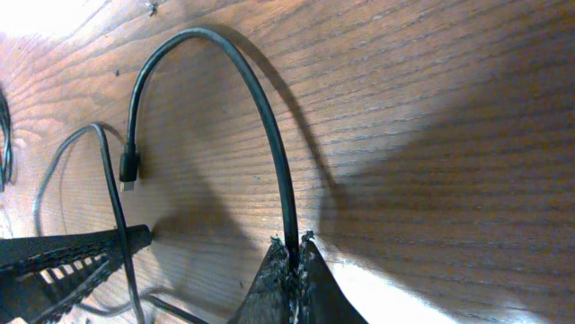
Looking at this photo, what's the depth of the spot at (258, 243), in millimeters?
127
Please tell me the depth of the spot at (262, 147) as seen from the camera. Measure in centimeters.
11.8
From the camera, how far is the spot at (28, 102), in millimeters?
335
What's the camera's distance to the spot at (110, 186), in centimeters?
20.0
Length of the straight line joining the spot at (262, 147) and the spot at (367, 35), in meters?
0.056
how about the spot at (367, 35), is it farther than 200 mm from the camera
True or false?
False.
